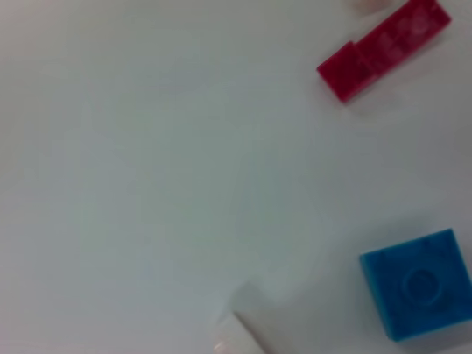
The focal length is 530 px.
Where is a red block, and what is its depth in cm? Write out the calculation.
Location: (360, 63)
Edge pixels: (374, 30), (398, 64)
Span in the image = √((398 - 374)² + (64 - 30)²) = 42 px
True span ≈ 1.6 cm
Distance = focal length × true span / span in the image = 530 × 1.6 / 42 = 20.2 cm
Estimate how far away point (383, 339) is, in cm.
19.1
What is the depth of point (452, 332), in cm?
19.0
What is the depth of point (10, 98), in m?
0.211
